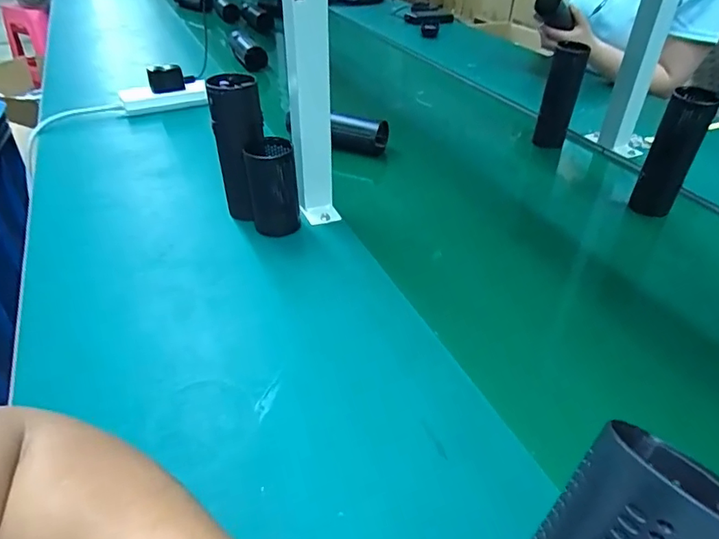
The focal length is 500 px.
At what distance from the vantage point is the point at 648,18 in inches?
27.92

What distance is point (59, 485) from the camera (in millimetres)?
271

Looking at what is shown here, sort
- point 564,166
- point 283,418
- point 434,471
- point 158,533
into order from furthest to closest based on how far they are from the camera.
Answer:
point 564,166
point 283,418
point 434,471
point 158,533

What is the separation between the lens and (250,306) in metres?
0.503

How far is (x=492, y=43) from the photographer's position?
134.2 cm

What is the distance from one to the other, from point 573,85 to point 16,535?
84.4 centimetres

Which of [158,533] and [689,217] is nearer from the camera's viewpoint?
[158,533]

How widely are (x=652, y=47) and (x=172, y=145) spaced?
29.52 inches

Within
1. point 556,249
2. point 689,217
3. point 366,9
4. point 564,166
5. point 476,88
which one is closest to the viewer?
point 689,217

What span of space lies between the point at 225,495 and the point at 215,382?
0.342ft

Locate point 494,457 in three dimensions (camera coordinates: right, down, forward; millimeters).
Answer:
(100, 138, 363)

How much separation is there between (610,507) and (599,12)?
126.6 cm

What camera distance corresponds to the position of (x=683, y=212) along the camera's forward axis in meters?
0.653

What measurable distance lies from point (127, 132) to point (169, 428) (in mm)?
622

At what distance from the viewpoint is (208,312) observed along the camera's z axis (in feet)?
1.619

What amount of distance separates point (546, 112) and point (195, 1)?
4.281 ft

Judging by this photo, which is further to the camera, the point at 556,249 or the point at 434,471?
the point at 556,249

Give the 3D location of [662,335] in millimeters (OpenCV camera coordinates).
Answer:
(384, 84, 613)

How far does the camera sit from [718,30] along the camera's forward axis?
3.202 feet

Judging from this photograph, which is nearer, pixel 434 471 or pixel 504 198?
pixel 434 471

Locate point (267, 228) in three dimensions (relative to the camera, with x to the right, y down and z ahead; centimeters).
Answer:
(-10.9, -5.0, 60.7)

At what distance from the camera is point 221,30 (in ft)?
5.471

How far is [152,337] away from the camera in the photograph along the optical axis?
480 millimetres
